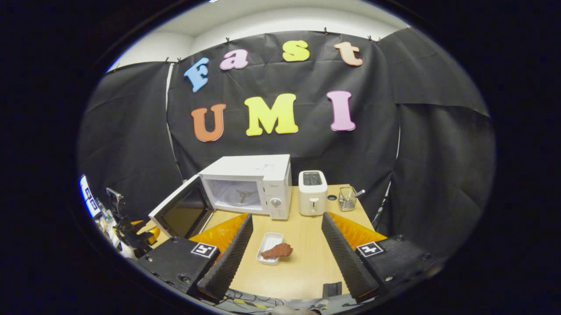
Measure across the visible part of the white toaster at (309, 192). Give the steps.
Actual span: about 11.7 cm
Opposite edges: (299, 193), (327, 192)
Span in pixels = sqrt((327 - 299)^2 + (193 - 192)^2) = 28 px
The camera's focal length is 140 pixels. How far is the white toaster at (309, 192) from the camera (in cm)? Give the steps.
Depth = focal length * actual span / span in pixels = 140 * 11.7 / 28 = 58.5 cm
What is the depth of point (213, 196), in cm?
63.4
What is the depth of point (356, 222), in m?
0.493
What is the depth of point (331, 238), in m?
0.102
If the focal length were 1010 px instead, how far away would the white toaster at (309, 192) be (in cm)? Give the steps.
Depth = focal length * actual span / span in pixels = 1010 * 11.7 / 28 = 422.0 cm
